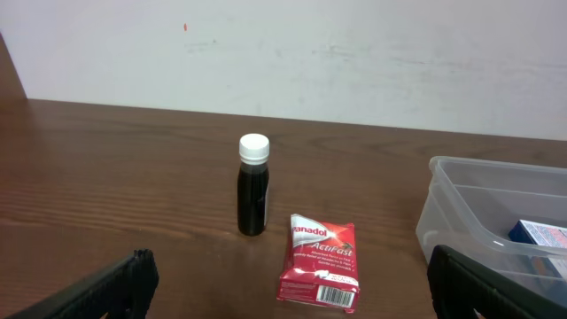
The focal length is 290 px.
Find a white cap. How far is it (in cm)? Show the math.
Pixel: (254, 142)
Edges: (254, 134), (254, 164)
Size in pixels = 164 - 134 = 30 px
Physical size ≈ 3.0 cm
Depth = focal length · physical size / size in pixels = 290 · 3.0 / 30 = 29.0 cm
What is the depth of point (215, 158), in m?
0.46
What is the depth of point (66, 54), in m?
0.54
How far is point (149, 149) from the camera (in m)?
0.47
